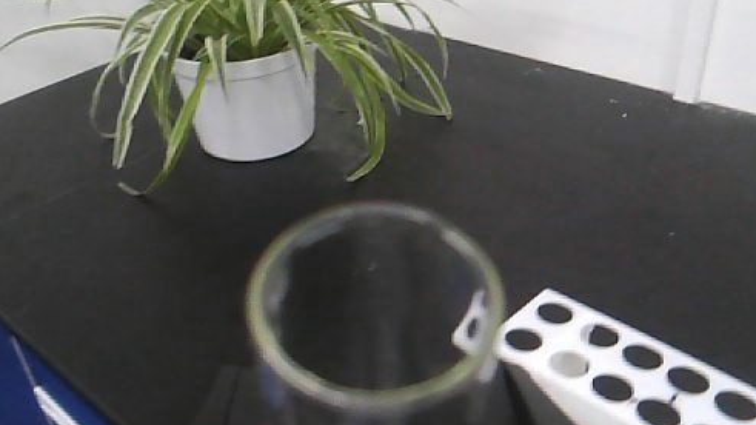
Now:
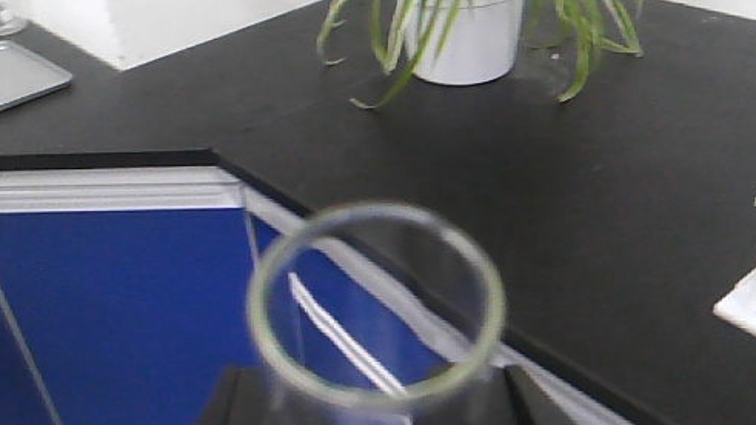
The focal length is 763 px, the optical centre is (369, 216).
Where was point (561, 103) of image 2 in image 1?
[351, 183]
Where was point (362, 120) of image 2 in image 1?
[128, 210]
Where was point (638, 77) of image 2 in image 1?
[443, 145]
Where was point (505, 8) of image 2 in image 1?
[286, 77]
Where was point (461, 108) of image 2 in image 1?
[242, 191]
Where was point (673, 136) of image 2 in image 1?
[465, 220]
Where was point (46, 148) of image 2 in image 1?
out of view
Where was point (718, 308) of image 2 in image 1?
out of view
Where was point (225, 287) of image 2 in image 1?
out of view
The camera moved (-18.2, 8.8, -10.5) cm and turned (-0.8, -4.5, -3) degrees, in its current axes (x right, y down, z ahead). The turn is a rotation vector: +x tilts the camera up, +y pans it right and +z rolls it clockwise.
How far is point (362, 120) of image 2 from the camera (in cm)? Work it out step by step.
Match in image 1: (128, 210)
Lens distortion: small
With the camera's turn undone = (128, 210) rotated by (0.8, 4.5, 3) degrees = (193, 189)
Shift in x = 193 − 362 = -169 px
Pixels from centre = 193 − 369 = -176 px
Depth = (focal length × move right − pixels from centre × move ahead) ÷ shift = (763 × (-18.2) − (-176) × (-10.5)) ÷ (-169) = (-13886.6 − 1848) ÷ (-169) = -15734.6 ÷ (-169) = 93.1 cm
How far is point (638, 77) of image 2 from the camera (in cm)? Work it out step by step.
Match in image 1: (443, 145)
Lens distortion: small
With the camera's turn undone = (443, 145) rotated by (0.8, 4.5, 3) degrees = (508, 139)
Shift in x = 508 − 638 = -130 px
Pixels from centre = 508 − 369 = 139 px
Depth = (focal length × move right − pixels from centre × move ahead) ÷ shift = (763 × (-18.2) − 139 × (-10.5)) ÷ (-130) = (-13886.6 − (-1459.5)) ÷ (-130) = -12427.1 ÷ (-130) = 95.6 cm
